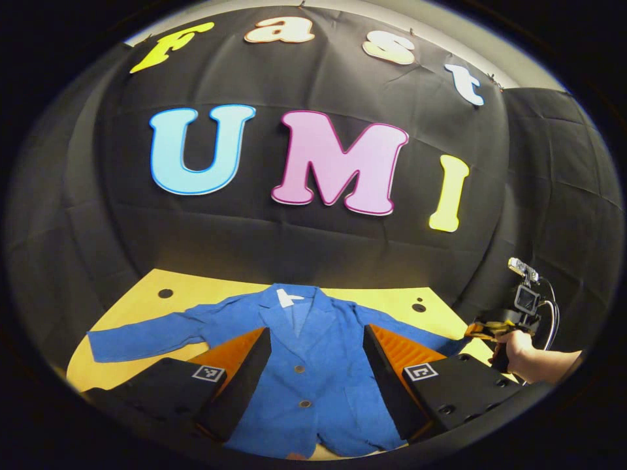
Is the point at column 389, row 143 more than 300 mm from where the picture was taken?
yes
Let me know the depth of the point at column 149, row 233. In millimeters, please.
I'd say 557 mm.
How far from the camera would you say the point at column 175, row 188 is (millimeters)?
About 509 mm.
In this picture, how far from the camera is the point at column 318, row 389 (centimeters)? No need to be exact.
I'd estimate 28 cm.
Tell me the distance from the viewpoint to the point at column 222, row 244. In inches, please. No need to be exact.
Roughly 23 in from the viewpoint.
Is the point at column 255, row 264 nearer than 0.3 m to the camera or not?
no
